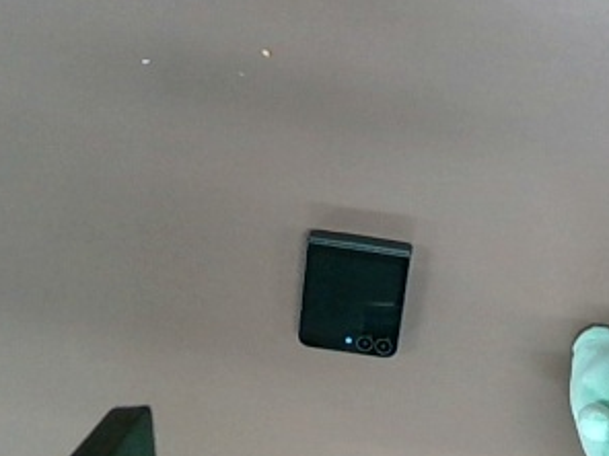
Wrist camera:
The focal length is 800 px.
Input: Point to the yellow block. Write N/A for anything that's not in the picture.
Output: N/A
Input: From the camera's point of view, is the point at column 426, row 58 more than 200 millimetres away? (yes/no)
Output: yes
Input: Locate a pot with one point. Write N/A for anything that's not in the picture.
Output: N/A
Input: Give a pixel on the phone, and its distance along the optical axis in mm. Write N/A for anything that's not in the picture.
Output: column 354, row 292, 561 millimetres
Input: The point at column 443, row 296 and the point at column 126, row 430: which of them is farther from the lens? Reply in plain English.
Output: The point at column 443, row 296 is further away.
